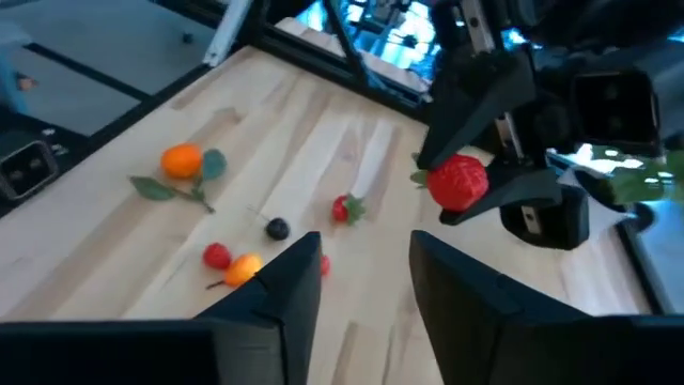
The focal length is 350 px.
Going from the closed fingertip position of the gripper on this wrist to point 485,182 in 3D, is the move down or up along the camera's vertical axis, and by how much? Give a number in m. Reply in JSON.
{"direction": "up", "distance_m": 0.023}

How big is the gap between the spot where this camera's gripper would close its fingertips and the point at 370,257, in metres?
0.29

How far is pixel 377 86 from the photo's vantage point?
62.4 centimetres

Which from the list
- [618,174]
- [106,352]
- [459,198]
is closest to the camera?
[106,352]

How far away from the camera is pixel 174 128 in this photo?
43.2 cm

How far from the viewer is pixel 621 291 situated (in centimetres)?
48.9

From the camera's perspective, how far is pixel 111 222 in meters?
0.33

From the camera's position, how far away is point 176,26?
7.238ft

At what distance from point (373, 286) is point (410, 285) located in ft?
0.15

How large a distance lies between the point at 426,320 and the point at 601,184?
532 millimetres

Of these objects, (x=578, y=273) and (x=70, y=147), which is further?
(x=578, y=273)

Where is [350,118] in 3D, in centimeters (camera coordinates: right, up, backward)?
(1.6, 11.8, -57.3)

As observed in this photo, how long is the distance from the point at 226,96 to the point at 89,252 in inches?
11.29

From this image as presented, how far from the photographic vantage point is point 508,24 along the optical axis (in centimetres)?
20.1

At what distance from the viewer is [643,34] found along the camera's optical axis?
0.21 m

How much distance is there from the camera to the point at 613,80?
0.607 ft

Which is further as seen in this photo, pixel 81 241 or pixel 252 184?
pixel 252 184

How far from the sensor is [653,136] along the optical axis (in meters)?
0.18

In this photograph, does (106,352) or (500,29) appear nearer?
(106,352)

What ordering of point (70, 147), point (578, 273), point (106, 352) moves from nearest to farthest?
point (106, 352) → point (70, 147) → point (578, 273)

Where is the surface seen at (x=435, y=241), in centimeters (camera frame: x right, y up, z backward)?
(2.7, -1.4, -9.8)

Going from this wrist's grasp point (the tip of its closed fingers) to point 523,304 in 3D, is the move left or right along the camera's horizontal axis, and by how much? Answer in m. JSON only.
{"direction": "right", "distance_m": 0.022}

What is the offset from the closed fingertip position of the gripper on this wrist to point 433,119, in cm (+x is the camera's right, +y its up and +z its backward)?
(4.5, 6.1, -9.8)

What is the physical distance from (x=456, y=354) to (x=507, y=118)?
0.607 ft

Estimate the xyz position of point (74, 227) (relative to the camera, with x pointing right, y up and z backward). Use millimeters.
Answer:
(-240, -33, -311)

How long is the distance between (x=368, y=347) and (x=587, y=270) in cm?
37.6

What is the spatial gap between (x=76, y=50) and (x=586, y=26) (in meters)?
2.22
